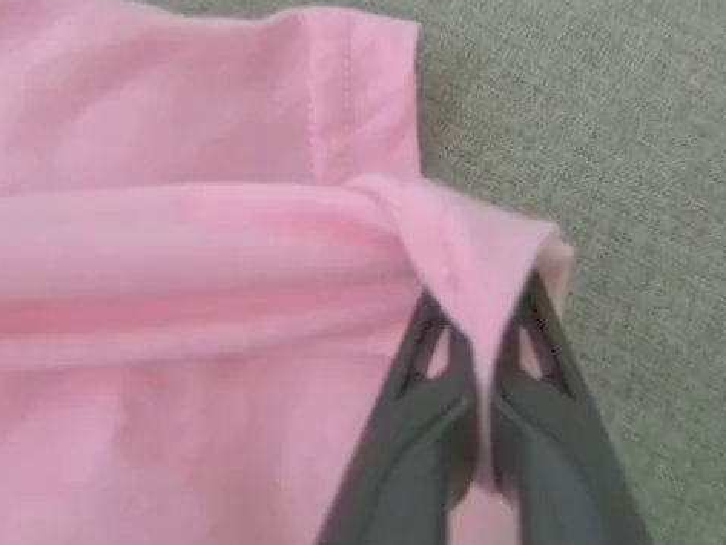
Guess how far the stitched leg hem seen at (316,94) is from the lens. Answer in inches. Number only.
6.0
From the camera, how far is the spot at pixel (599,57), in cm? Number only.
16.2
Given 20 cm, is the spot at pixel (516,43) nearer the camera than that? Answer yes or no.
Yes
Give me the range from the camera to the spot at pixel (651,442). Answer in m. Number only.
0.142
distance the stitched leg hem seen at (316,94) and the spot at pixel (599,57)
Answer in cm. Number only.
6.4
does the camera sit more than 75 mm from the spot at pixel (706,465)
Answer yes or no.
Yes
